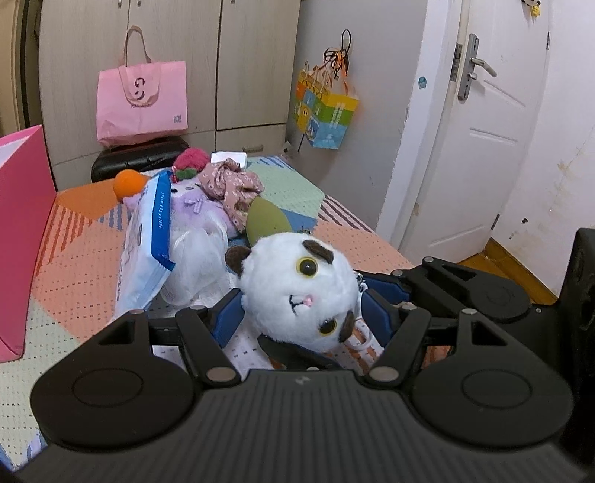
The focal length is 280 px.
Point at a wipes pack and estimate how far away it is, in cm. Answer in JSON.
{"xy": [145, 263], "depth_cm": 14.1}
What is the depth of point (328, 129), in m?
0.859
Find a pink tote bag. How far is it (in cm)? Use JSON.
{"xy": [141, 101], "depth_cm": 72.8}
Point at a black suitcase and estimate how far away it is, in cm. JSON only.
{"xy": [158, 153], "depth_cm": 78.7}
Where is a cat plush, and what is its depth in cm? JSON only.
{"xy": [298, 285], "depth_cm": 13.4}
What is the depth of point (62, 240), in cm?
22.6
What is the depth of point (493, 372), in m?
0.049
